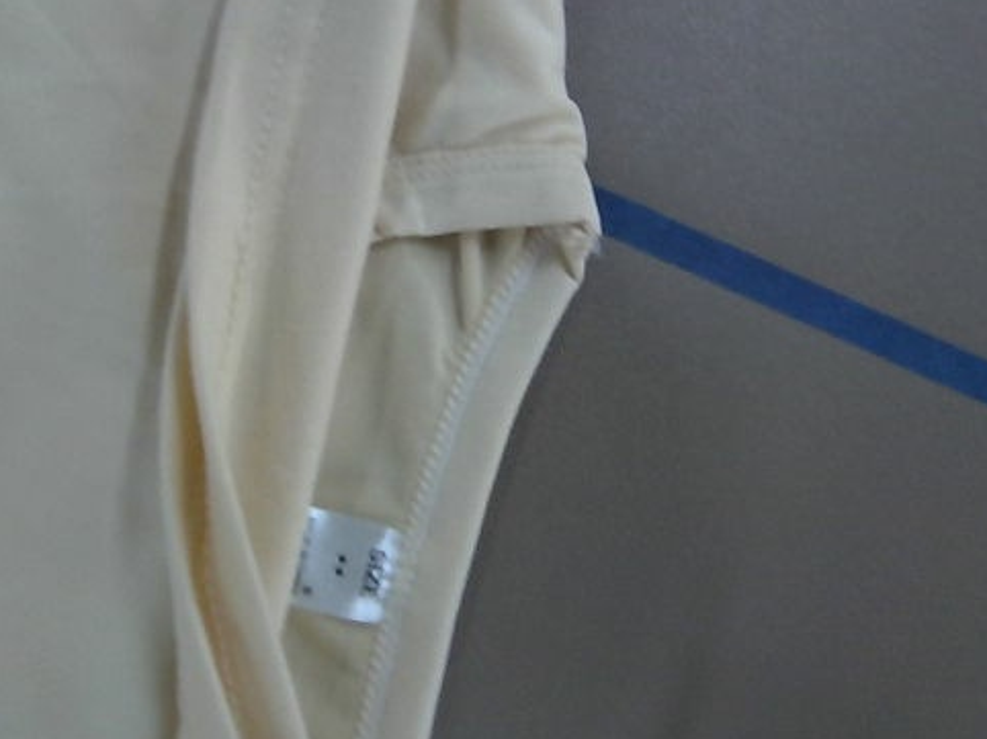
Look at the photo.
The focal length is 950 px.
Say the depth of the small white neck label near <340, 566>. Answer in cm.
Close to 20.2 cm.
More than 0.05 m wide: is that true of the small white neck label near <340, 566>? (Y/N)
N.
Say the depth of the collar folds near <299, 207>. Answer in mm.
Roughly 201 mm.
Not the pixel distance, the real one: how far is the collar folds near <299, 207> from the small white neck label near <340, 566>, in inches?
I get 3.0 in.
